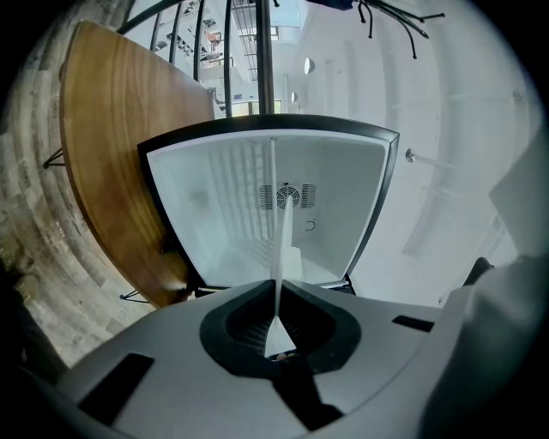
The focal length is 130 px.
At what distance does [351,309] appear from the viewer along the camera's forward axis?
0.167 ft

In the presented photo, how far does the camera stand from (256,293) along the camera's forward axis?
0.246 feet

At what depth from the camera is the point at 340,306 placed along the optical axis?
55mm

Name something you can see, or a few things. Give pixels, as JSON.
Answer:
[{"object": "plate", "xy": [276, 223]}]

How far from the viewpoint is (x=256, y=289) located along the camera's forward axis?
0.081 metres

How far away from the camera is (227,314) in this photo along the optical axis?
5.3 centimetres

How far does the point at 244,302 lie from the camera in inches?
2.53
